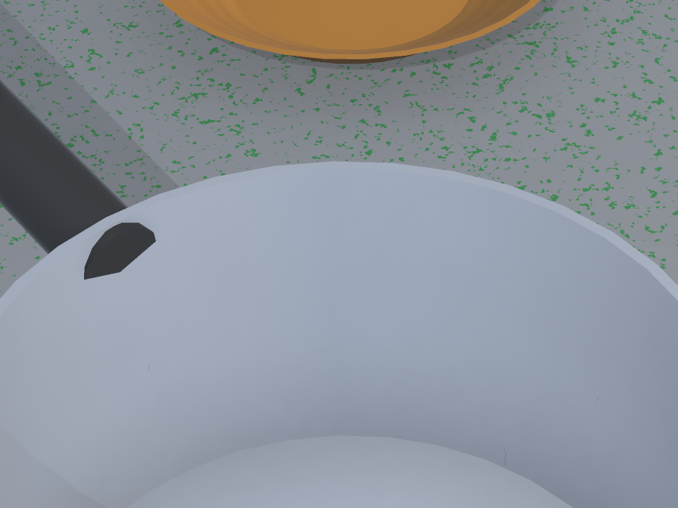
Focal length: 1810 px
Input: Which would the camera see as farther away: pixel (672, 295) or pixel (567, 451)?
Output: pixel (567, 451)
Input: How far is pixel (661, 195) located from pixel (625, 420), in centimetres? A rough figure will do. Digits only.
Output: 16
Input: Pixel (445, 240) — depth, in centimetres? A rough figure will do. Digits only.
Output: 45
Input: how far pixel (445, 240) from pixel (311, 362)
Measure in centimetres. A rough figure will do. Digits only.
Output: 6
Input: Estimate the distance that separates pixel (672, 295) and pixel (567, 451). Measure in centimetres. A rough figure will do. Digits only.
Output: 8
